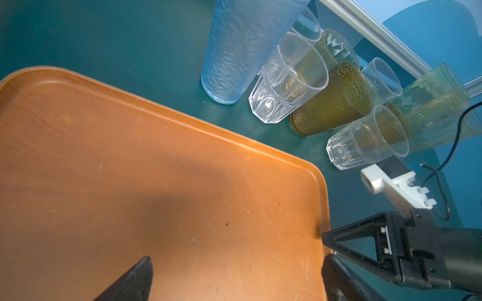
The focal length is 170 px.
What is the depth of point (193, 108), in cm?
22.6
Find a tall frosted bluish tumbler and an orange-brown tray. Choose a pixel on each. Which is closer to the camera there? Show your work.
Tall frosted bluish tumbler: pixel (250, 24), depth ≈ 14.6 cm
Orange-brown tray: pixel (126, 181), depth ≈ 16.8 cm
Depths: 14.6 < 16.8
Closer: tall frosted bluish tumbler
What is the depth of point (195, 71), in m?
0.246
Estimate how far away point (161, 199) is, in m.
0.175
